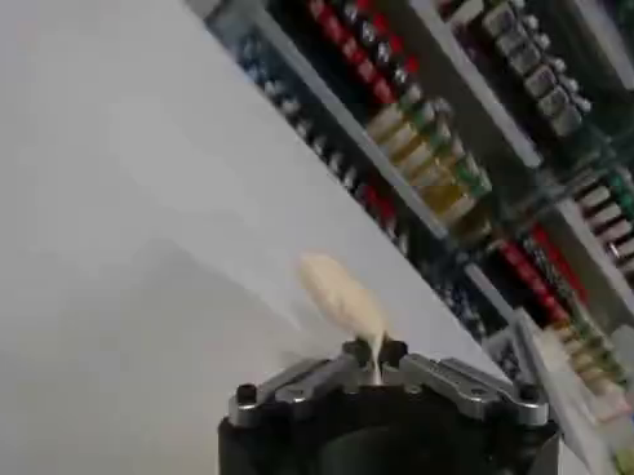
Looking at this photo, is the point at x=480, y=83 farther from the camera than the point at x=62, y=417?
yes
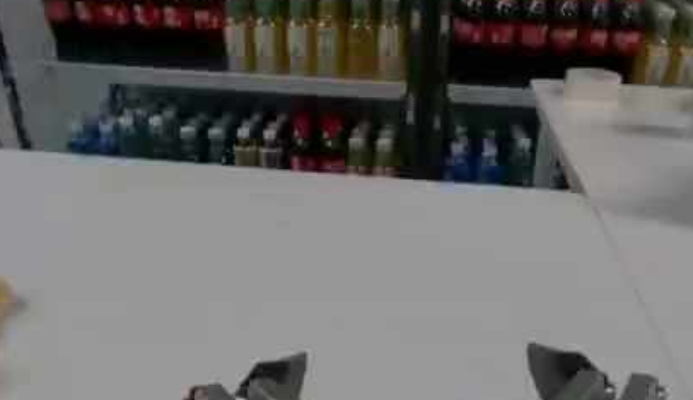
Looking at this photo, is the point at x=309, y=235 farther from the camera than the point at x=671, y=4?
no
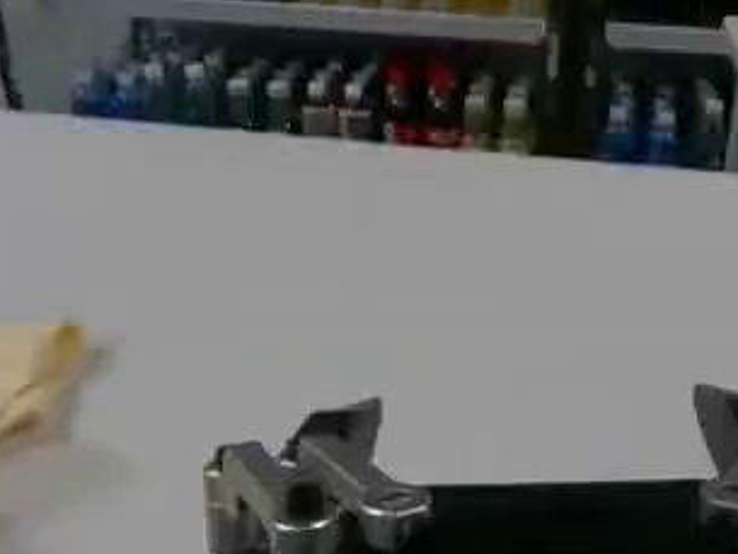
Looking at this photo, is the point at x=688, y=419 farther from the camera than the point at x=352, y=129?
no
